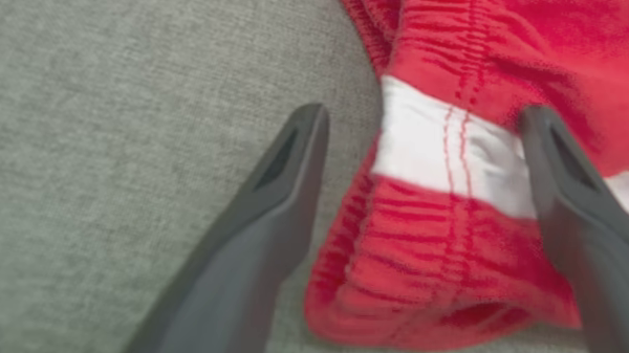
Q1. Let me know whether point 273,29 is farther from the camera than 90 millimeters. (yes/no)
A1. Yes.

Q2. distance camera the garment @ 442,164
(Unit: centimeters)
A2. 9.6 centimeters.

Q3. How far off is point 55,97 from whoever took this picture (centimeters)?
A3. 12.3 centimeters.

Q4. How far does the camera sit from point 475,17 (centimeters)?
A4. 10.3 centimeters.

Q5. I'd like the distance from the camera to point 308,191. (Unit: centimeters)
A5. 9.2 centimeters.

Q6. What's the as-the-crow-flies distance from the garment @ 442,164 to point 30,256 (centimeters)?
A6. 7.7 centimeters.

